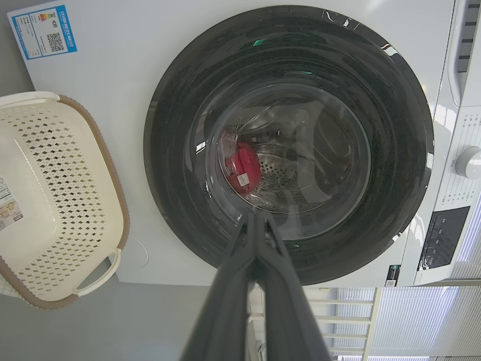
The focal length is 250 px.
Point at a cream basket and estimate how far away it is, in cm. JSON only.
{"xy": [36, 219], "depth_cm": 40.5}
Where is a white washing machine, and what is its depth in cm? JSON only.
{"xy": [308, 111], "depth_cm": 40.6}
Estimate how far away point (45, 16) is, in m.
0.337
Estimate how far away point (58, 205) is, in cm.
43.5
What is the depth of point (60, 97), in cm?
32.4
